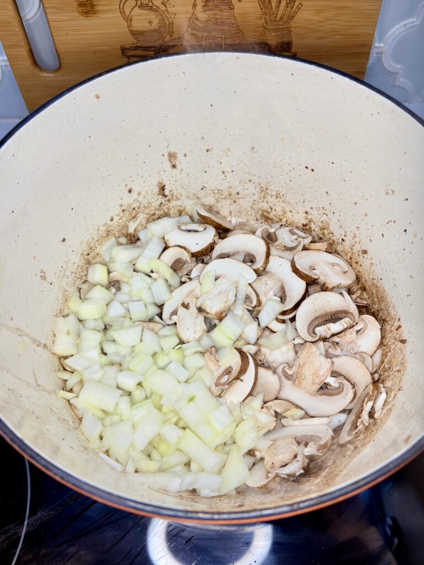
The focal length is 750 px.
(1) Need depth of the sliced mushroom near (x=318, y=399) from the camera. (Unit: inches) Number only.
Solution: 18.8
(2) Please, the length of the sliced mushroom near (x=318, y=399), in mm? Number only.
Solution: 47
